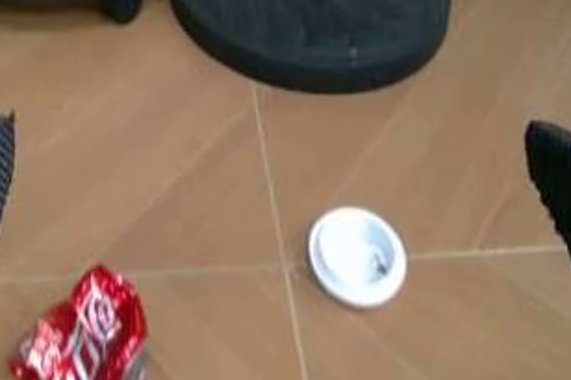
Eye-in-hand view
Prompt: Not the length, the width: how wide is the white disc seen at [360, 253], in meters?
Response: 0.094 m

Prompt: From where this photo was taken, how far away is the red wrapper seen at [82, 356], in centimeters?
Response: 49.0 cm

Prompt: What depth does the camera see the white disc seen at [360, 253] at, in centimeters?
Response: 58.6 cm

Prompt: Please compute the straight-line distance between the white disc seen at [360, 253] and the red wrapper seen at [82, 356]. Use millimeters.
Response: 275 mm

